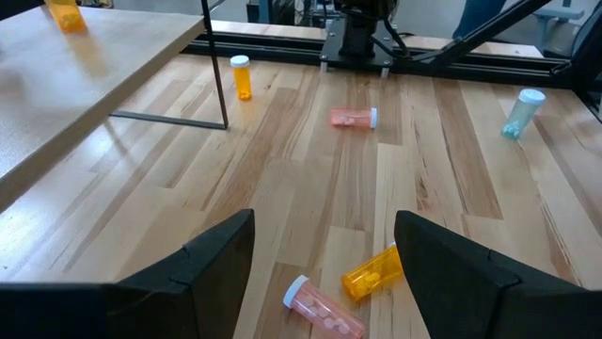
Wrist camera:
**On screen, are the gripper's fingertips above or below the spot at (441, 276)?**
above

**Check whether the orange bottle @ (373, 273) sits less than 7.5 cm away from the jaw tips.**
no

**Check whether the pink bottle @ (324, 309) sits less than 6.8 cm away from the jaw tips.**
no

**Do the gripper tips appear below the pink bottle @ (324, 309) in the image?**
no

